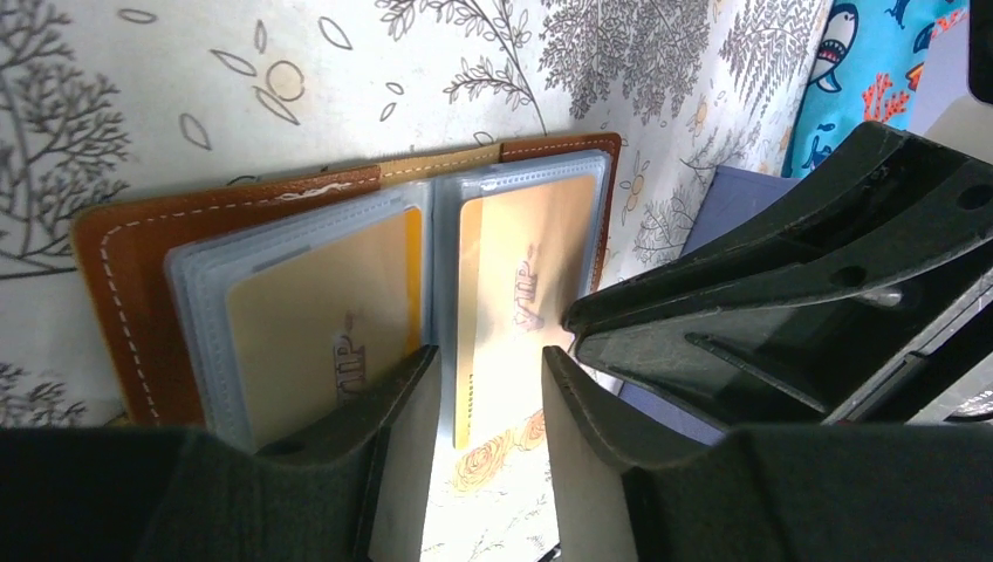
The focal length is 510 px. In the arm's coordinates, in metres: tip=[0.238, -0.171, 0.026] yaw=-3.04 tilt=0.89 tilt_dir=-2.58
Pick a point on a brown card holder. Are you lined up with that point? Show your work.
Brown card holder: at (125, 233)
Spot straight below the gripper: (478, 342)
Gap right in the picture ≈ -0.074 m
Gap up in the picture ≈ 0.058 m
Picture right, in the arm's axes = (cos(yaw), sin(yaw)) = (cos(-3.04), sin(-3.04)) = (-0.995, -0.101)
Picture up, in the arm's axes = (-sin(yaw), cos(yaw)) = (0.101, -0.995)
Move = gap right × picture right + gap up × picture up = -0.074 × (-0.995, -0.101) + 0.058 × (0.101, -0.995) = (0.079, -0.050) m
Goal = tip + move = (0.238, -0.171) + (0.079, -0.050) = (0.317, -0.221) m
Distance to move = √(0.079² + (-0.050)²) = 0.093 m
Lined up (within 0.02 m)? 0.093 ≥ 0.02, so no
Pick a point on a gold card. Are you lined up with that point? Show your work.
Gold card: at (326, 310)
Spot straight below the gripper: (478, 342)
Gap right in the picture ≈ -0.045 m
Gap up in the picture ≈ 0.031 m
Picture right, in the arm's axes = (cos(yaw), sin(yaw)) = (cos(-3.04), sin(-3.04)) = (-0.995, -0.101)
Picture up, in the arm's axes = (-sin(yaw), cos(yaw)) = (0.101, -0.995)
Move = gap right × picture right + gap up × picture up = -0.045 × (-0.995, -0.101) + 0.031 × (0.101, -0.995) = (0.048, -0.026) m
Goal = tip + move = (0.238, -0.171) + (0.048, -0.026) = (0.286, -0.197) m
Distance to move = √(0.048² + (-0.026)²) = 0.055 m
Lined up (within 0.02 m)? 0.055 ≥ 0.02, so no
